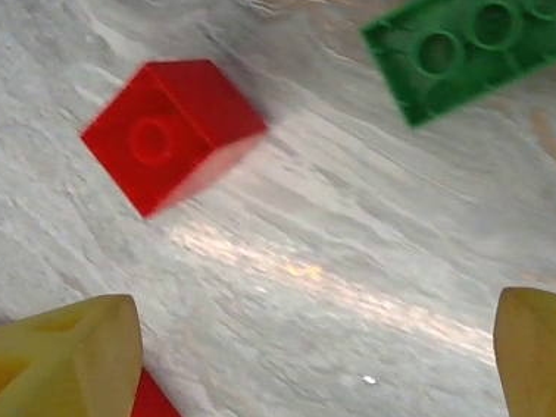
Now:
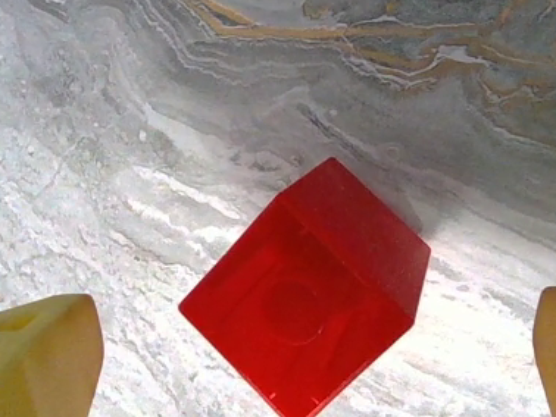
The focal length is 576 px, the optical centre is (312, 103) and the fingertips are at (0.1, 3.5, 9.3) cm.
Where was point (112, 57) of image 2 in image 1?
out of view
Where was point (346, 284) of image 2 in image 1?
[187, 126]
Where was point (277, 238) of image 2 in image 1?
[143, 92]
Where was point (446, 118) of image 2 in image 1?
[295, 39]
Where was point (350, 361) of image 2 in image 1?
[184, 175]
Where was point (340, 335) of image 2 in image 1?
[176, 159]
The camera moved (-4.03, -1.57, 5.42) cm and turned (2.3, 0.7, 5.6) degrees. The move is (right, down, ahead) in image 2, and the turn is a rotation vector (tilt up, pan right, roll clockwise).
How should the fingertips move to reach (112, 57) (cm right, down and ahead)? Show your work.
Match in image 1: out of view, so can't triangulate
Depth ≈ 15.6 cm
Right of the camera = (x - centre x) × depth / focal length = (112 - 312) × 15.6 / 576 = -5.4 cm
Down from the camera = (y - centre y) × depth / focal length = (57 - 103) × 15.6 / 576 = -1.2 cm
From the fingertips = (right, down, depth) - fingertips = (-5.4, -1.2, 15.6) - (0.1, 3.5, 9.3) = (-5.5, -4.7, 6.3) cm
Would the fingertips close on that exact spot? no
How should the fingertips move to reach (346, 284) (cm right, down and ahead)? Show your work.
Match in image 1: (187, 126)
Lens distortion: small
Without the rotation = (187, 126) rotated by (-2.3, -0.7, -5.6) degrees = (183, 162)
Shift in x = 183 - 346 = -163 px
Pixels from centre = 183 - 312 = -129 px
Depth = (focal length × move right - pixels from centre × move ahead) / shift = (576 × (-4.03) - (-129) × 5.42) / (-163) = (-2321.28 - (-699.18)) / (-163) = -1622.1 / (-163) = 10.0 cm
Right of the camera = (x - centre x) × depth / focal length = (346 - 312) × 10.0 / 576 = 0.6 cm
Down from the camera = (y - centre y) × depth / focal length = (284 - 103) × 10.0 / 576 = 3.1 cm
From the fingertips = (right, down, depth) - fingertips = (0.6, 3.1, 10.0) - (0.1, 3.5, 9.3) = (0.5, -0.4, 0.7) cm
Would the fingertips close on that exact spot? maybe
